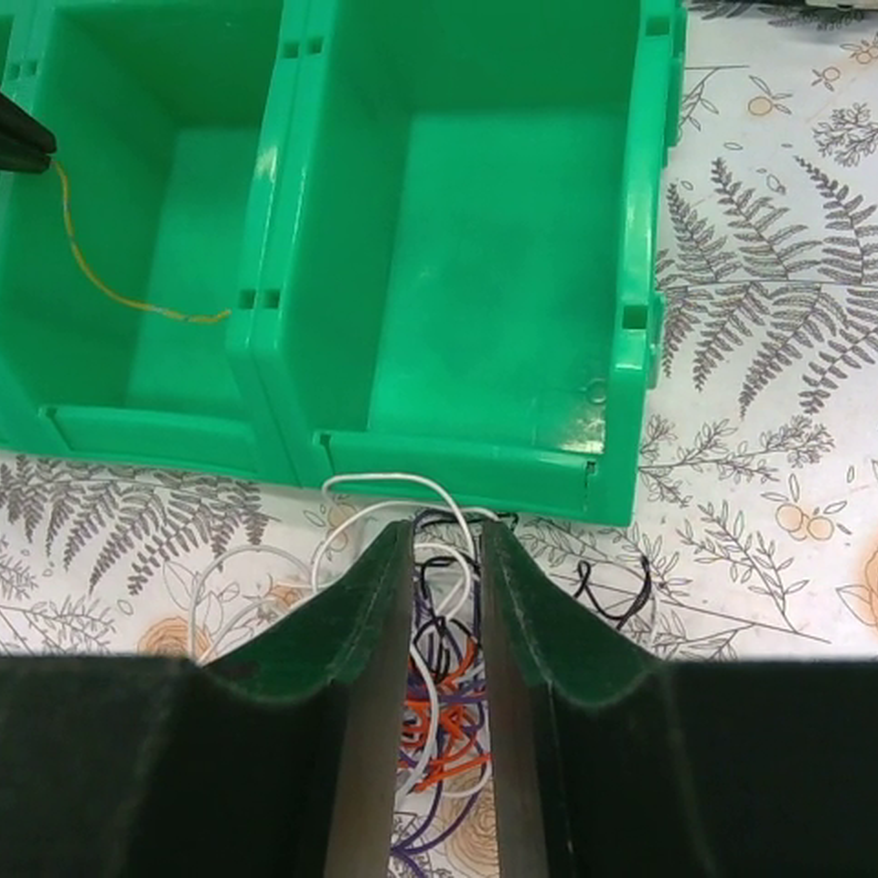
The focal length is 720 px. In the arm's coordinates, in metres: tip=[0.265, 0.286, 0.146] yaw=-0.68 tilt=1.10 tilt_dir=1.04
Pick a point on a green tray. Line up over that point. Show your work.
Green tray: at (408, 187)
Spot straight below the gripper: (545, 564)
Error right in the picture ≈ -0.054 m
Error up in the picture ≈ 0.159 m
Picture right, in the arm's axes = (cos(yaw), sin(yaw)) = (cos(-0.68), sin(-0.68)) = (0.778, -0.629)
Picture up, in the arm's axes = (-sin(yaw), cos(yaw)) = (0.629, 0.778)
Move = error right × picture right + error up × picture up = -0.054 × (0.778, -0.629) + 0.159 × (0.629, 0.778) = (0.058, 0.158) m
Target = tip + move = (0.265, 0.286) + (0.058, 0.158) = (0.323, 0.444) m
Distance to move = √(0.058² + 0.158²) = 0.168 m
Already lined up (within 0.02 m)? 0.168 ≥ 0.02, so no
